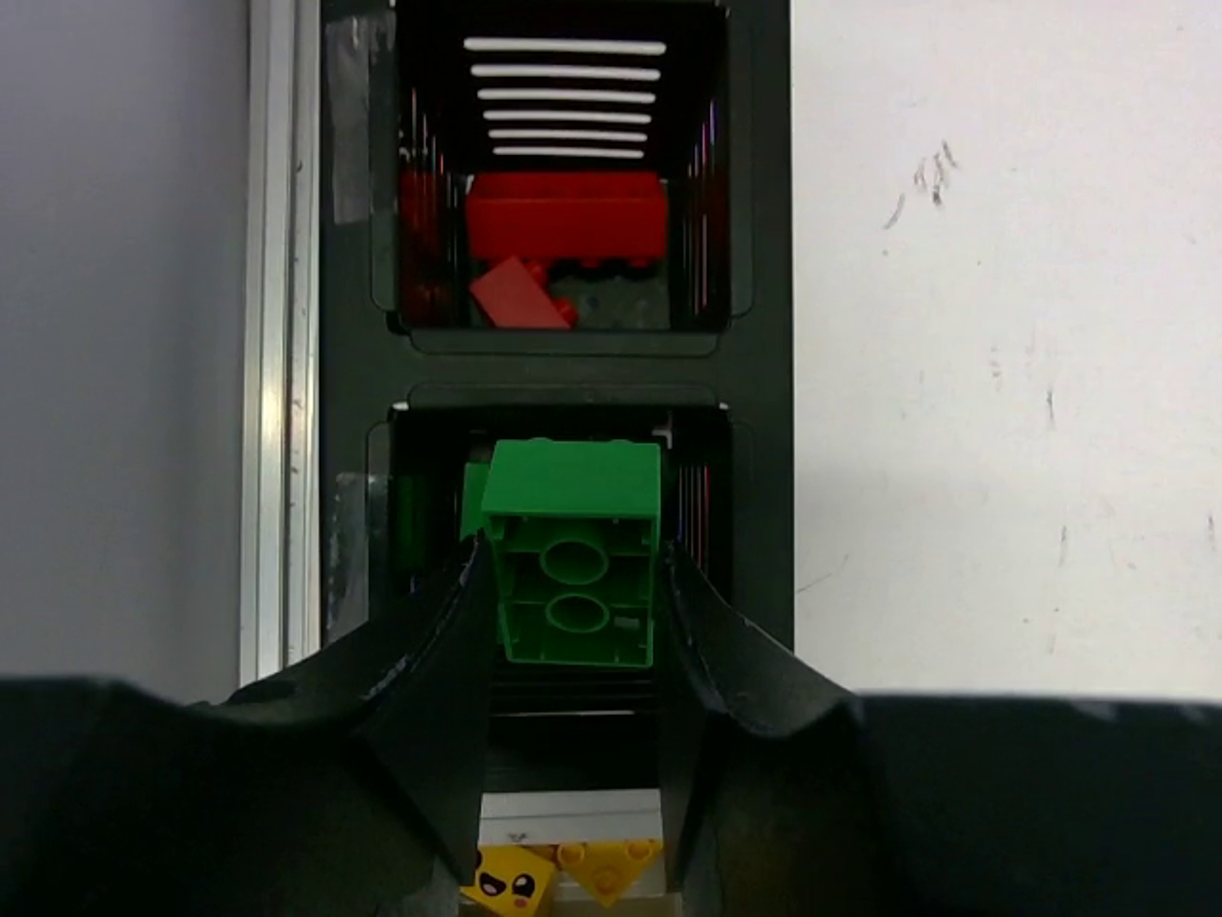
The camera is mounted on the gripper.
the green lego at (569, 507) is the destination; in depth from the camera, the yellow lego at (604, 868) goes closer
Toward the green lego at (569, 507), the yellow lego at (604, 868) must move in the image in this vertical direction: up.
